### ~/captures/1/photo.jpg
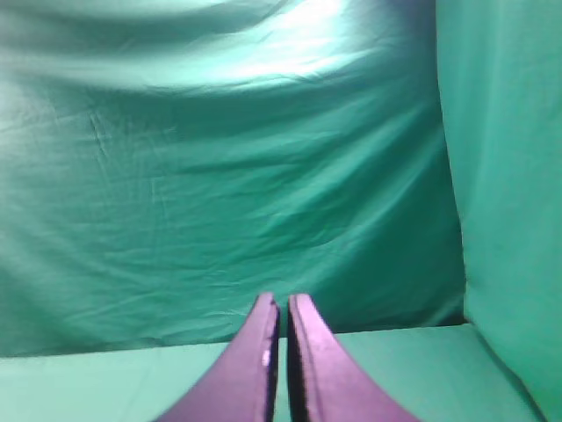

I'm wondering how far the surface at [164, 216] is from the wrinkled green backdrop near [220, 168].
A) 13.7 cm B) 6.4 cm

A

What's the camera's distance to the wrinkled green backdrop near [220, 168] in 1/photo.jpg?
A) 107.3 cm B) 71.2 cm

B

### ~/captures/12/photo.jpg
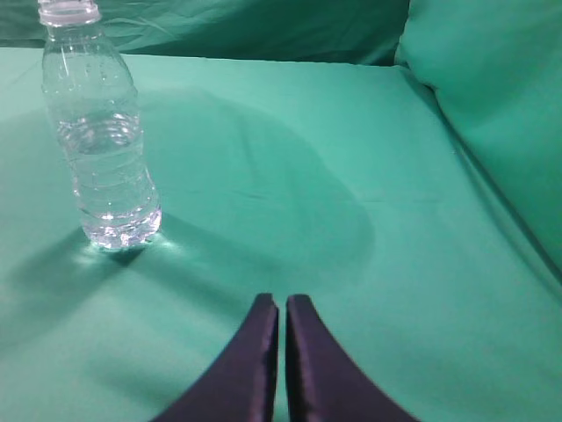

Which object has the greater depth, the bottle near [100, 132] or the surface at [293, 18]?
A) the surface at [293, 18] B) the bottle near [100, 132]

A

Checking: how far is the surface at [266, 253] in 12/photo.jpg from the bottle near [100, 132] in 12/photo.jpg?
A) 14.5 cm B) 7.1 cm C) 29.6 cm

A

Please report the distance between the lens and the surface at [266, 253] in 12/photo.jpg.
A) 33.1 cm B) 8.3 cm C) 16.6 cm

A

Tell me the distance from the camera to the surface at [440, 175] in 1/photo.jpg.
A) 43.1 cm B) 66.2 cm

B

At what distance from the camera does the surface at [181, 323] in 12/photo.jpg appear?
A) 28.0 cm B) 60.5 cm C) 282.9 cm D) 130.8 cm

A

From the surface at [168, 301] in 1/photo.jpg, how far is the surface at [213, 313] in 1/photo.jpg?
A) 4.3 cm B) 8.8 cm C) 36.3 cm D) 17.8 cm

B

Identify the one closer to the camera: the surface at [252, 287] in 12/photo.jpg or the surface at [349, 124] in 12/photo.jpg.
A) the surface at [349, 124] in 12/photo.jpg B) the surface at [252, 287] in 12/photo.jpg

B

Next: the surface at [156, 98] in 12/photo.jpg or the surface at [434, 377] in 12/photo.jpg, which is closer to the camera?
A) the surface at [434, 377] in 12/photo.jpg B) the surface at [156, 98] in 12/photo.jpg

A

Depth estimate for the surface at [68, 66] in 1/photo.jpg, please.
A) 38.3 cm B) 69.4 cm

B

